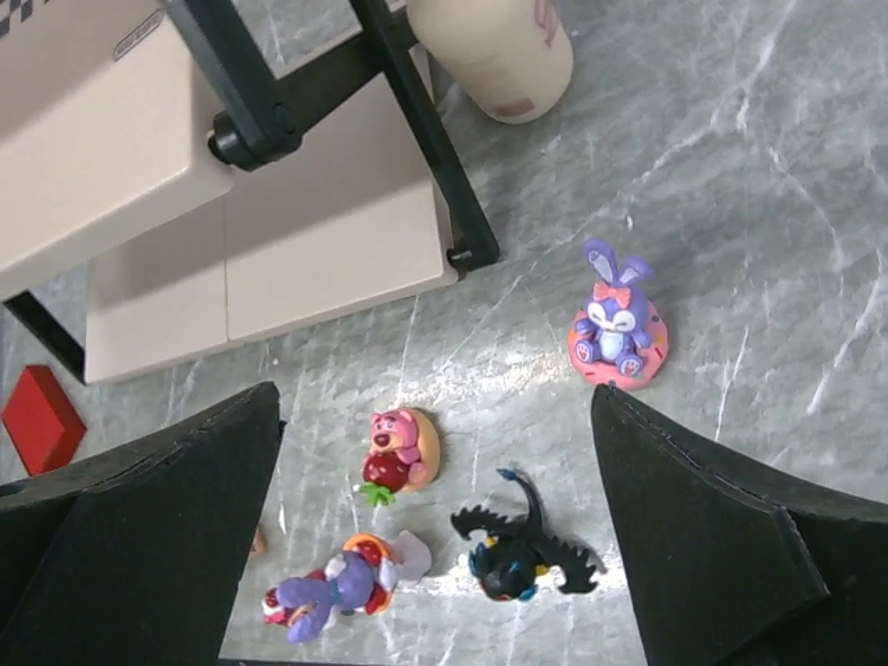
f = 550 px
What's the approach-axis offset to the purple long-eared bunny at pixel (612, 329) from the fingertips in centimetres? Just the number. 12.5
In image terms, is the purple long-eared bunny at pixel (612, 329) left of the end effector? no
